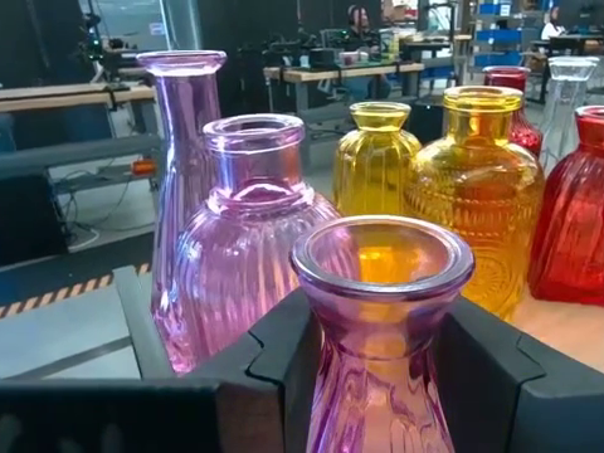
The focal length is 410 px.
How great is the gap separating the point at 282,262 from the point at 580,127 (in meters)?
0.197

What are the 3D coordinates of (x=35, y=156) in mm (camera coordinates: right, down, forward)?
(-1581, -417, 2582)

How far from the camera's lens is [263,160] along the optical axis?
0.390 feet

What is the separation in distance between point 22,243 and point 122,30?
247.2 centimetres

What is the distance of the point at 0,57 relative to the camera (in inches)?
124.17

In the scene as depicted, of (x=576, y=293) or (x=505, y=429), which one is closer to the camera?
(x=505, y=429)

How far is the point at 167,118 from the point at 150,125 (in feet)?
9.877

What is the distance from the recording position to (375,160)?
8.97 inches

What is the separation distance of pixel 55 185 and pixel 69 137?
377 millimetres

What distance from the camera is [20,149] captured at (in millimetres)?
2763

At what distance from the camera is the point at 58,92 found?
2.617 m

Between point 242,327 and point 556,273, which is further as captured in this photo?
point 556,273

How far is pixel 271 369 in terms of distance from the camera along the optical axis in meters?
0.063

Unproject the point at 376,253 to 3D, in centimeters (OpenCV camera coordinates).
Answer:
(1.9, 0.7, 10.0)

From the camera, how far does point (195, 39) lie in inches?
149.39

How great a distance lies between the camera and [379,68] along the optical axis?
3.425m

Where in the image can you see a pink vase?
[383,330]

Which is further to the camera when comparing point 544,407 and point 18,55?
point 18,55
